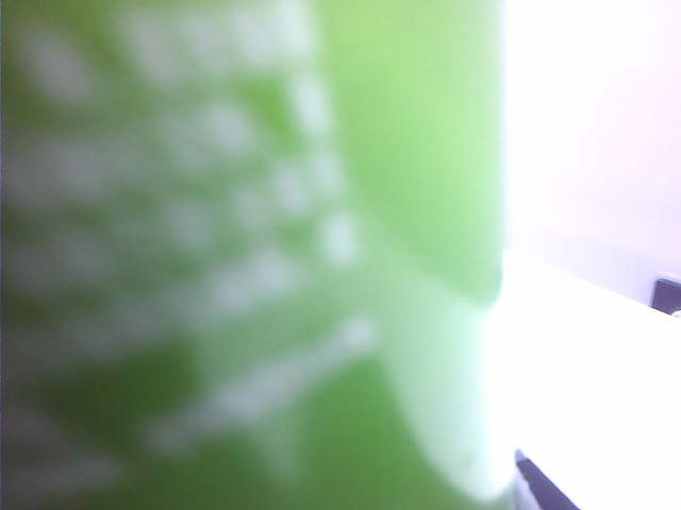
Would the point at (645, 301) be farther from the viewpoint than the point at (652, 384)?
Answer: Yep.
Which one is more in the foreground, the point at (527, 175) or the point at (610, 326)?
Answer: point at (610, 326)
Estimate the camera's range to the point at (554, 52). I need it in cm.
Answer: 55.1
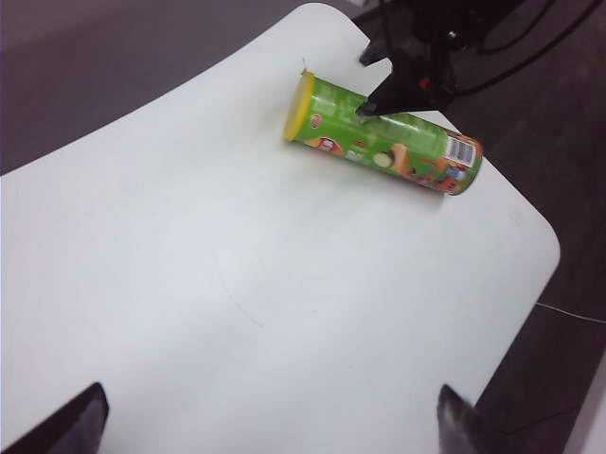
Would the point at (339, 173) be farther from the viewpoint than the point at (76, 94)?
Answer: Nope.
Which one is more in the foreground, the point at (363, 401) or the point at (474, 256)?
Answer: point at (363, 401)
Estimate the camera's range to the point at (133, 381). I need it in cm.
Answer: 33.4
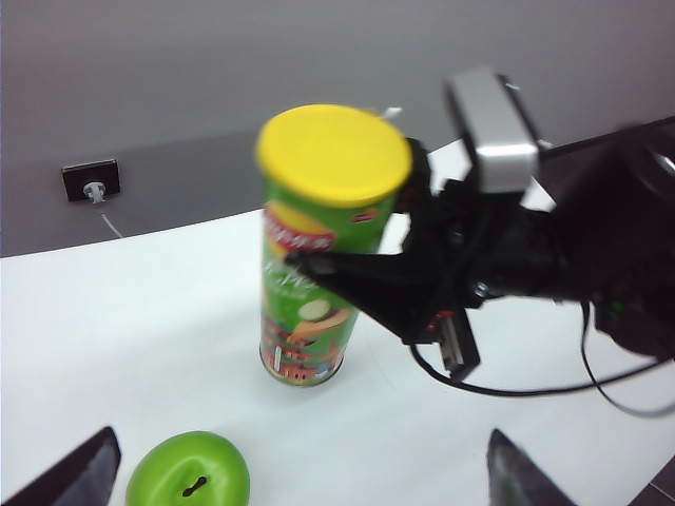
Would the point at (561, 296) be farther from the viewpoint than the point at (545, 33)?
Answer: Nope.
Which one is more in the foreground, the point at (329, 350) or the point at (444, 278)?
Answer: point at (444, 278)
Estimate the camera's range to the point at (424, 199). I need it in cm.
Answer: 27.9
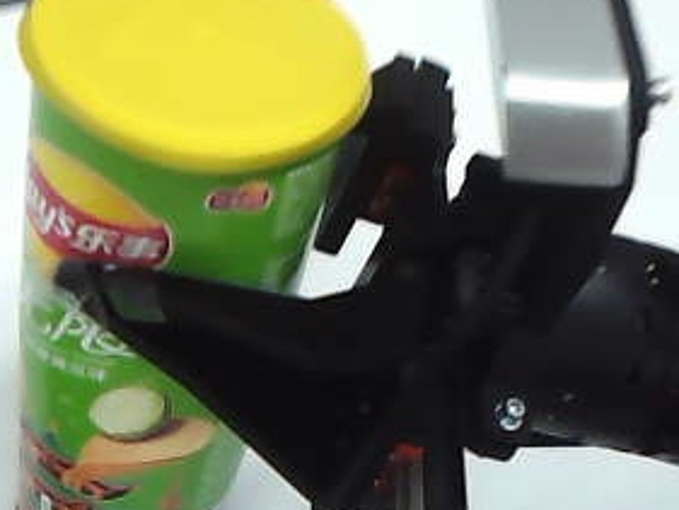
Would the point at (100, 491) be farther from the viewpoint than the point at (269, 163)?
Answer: Yep.
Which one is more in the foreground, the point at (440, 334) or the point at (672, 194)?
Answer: point at (440, 334)
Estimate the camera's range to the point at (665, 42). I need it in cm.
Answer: 63.9
